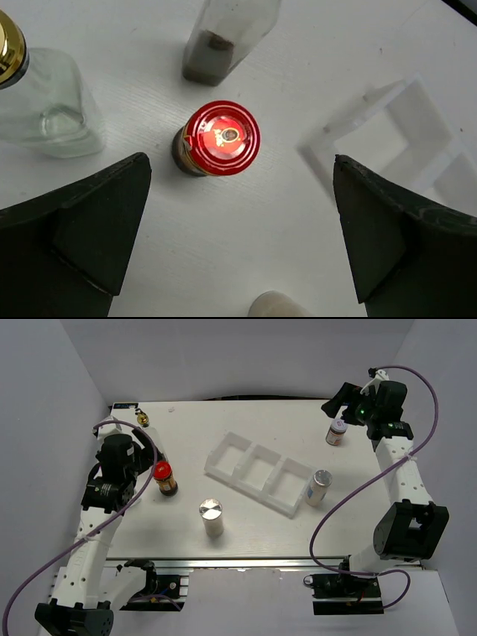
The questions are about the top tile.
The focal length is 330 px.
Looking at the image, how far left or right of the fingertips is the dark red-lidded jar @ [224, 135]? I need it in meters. 0.020 m left.
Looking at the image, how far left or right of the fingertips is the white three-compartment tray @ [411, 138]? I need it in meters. 0.253 m right.
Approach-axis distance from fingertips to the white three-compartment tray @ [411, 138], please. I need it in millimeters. Around 228 mm forward.
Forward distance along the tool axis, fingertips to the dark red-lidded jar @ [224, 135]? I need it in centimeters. About 8.8 cm, forward only.
